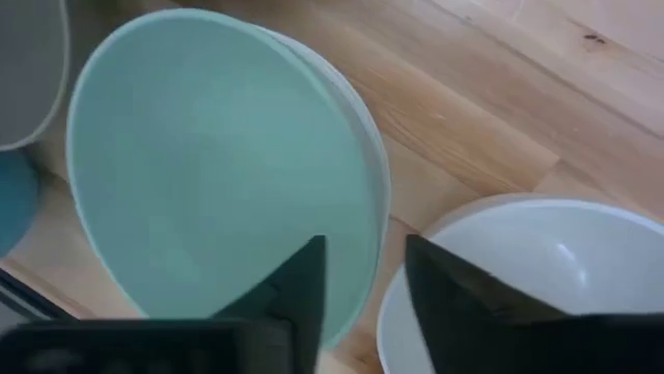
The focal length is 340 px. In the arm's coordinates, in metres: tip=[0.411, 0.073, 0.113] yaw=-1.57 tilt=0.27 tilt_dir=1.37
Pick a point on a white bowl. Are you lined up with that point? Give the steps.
White bowl: at (573, 249)
Spot straight below the gripper: (396, 163)
Offset right in the image ≈ 0.106 m
Offset up in the image ≈ -0.043 m
Image right, in the arm's axes = (cos(yaw), sin(yaw)) = (cos(-1.57), sin(-1.57)) = (0.001, -1.000)
Image up, in the arm's axes = (-sin(yaw), cos(yaw)) = (1.000, 0.001)
Move = offset right × image right + offset up × image up = 0.106 × (0.001, -1.000) + (-0.043) × (1.000, 0.001) = (-0.043, -0.106) m
New position = tip + move = (0.411, 0.073) + (-0.043, -0.106) = (0.368, -0.033) m
Length of the move = √((-0.043)² + (-0.106)²) = 0.114 m
Lined up (within 0.02 m)? 0.114 ≥ 0.02, so no
